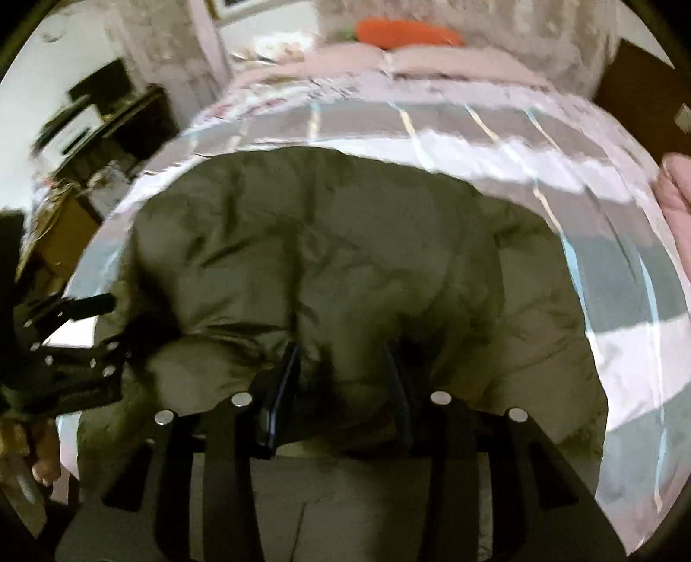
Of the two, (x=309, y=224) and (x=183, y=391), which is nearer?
(x=183, y=391)

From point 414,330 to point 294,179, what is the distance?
0.141 meters

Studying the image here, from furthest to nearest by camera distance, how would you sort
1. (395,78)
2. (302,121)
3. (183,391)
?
1. (395,78)
2. (302,121)
3. (183,391)

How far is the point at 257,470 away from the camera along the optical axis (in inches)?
6.87

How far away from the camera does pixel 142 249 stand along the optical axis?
0.535 ft

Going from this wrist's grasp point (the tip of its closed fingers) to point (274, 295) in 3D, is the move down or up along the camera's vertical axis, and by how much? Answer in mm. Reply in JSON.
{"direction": "up", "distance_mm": 28}

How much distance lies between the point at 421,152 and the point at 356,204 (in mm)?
315

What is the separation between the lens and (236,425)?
0.063 meters

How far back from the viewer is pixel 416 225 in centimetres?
17.6

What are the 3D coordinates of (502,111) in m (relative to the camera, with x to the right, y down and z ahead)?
(0.429, -0.455, 0.502)

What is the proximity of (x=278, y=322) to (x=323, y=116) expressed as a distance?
566 millimetres

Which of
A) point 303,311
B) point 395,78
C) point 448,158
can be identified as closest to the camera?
point 303,311

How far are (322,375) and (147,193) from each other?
25.73 inches

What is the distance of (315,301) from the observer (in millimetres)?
161

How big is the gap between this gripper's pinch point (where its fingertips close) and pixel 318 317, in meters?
0.035

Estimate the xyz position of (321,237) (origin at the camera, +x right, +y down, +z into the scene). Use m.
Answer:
(-0.014, -0.030, 0.179)

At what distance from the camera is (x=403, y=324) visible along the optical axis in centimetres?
16.2

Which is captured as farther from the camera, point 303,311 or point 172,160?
point 172,160

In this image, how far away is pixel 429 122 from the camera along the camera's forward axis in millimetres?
480

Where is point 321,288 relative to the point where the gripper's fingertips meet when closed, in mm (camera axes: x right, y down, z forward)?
(-13, -33, 34)

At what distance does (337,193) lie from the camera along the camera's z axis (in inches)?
7.36

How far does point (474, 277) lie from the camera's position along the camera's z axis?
0.180 metres

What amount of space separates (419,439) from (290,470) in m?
0.167

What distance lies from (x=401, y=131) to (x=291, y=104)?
380 mm

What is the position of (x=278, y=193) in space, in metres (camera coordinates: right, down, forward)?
(-0.048, -0.067, 0.190)

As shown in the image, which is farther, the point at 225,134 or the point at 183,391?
the point at 225,134

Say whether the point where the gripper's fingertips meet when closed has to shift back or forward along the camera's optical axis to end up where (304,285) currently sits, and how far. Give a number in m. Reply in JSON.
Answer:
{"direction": "forward", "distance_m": 0.039}
